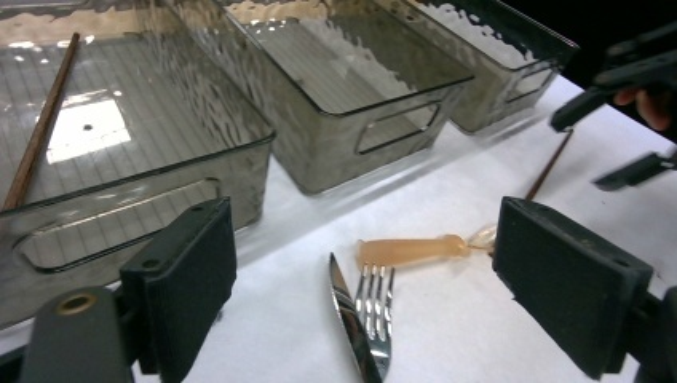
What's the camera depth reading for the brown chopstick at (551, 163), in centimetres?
Around 35.5 cm.

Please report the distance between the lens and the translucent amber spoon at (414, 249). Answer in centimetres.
Around 24.0 cm.

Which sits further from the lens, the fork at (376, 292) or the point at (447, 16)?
The point at (447, 16).

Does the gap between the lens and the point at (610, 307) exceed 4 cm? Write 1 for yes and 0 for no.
1

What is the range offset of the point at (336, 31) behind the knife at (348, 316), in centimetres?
Around 19.1 cm.

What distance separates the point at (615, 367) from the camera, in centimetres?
Around 6.7 cm.

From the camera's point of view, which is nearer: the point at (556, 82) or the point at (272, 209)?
The point at (272, 209).

